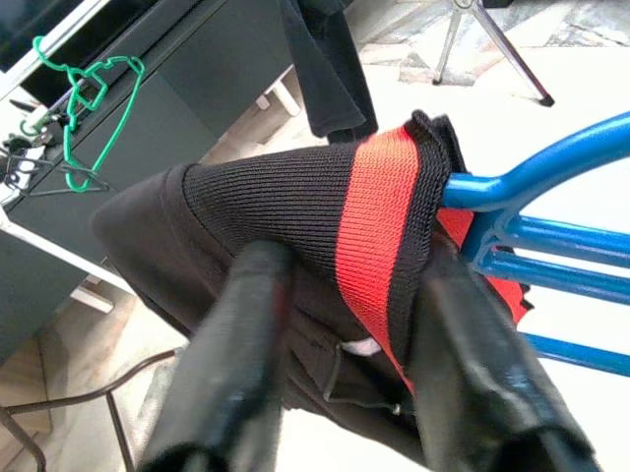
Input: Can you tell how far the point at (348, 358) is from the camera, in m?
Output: It's roughly 0.141 metres from the lens.
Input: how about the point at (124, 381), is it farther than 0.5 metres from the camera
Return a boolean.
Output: True
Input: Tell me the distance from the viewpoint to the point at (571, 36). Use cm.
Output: That's 108.8 centimetres.
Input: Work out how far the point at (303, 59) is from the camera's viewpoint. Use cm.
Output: I'd estimate 72.2 centimetres.
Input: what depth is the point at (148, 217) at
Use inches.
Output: About 5.1 inches from the camera.
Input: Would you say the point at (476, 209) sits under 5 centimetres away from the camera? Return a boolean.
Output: False
